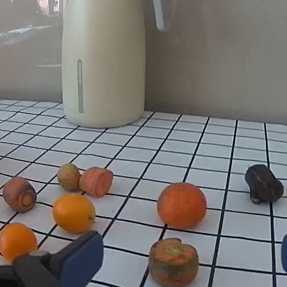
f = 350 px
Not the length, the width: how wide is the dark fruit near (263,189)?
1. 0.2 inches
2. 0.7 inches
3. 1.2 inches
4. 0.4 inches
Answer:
3
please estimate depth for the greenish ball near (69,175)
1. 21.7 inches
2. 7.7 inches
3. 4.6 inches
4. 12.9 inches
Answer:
4
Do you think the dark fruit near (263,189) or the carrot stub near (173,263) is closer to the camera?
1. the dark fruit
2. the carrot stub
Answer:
2
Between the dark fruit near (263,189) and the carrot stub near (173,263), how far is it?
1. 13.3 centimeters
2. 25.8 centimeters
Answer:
1
